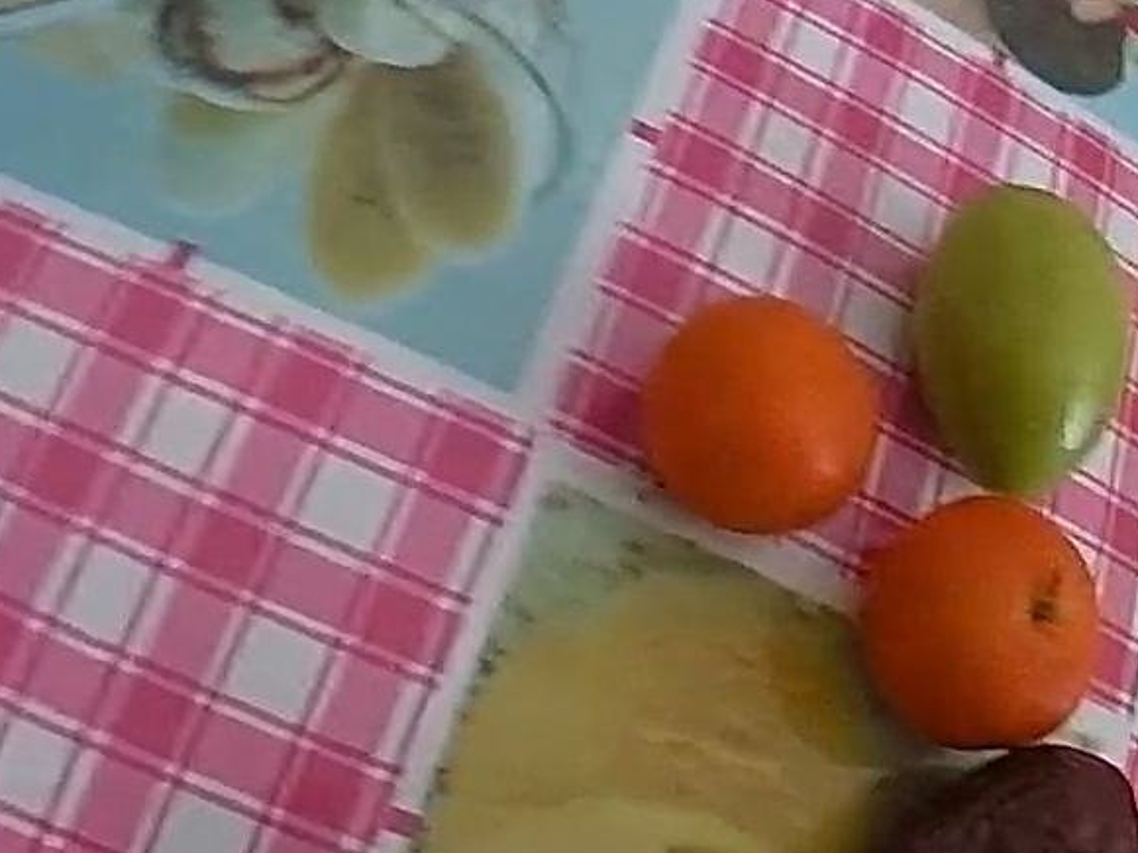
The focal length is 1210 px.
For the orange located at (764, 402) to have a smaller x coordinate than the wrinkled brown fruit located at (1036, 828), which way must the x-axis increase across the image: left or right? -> right
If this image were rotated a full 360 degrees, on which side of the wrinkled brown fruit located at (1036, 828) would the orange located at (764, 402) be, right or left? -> left
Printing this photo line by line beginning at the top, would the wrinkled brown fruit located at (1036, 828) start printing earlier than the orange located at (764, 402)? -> no
